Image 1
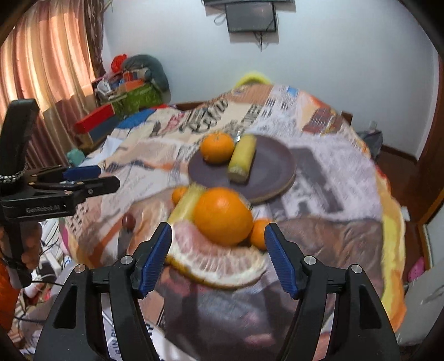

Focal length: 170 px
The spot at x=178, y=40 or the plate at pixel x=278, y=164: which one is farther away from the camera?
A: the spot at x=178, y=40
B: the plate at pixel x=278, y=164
A
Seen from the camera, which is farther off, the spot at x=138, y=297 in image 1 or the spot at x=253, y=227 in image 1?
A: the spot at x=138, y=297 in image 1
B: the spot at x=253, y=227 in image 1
B
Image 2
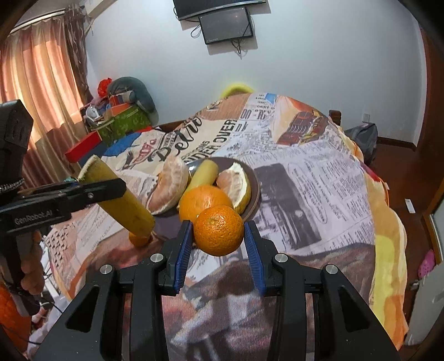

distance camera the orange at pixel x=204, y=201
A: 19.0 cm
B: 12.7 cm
A
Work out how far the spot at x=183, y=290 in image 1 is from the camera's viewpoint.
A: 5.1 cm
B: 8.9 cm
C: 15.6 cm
C
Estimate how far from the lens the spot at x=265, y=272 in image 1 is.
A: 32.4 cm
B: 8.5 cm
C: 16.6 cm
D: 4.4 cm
C
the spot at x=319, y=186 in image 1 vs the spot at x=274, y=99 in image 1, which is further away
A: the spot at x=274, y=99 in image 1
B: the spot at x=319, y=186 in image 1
A
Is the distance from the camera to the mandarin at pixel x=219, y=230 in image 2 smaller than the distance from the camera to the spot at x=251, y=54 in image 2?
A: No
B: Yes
B
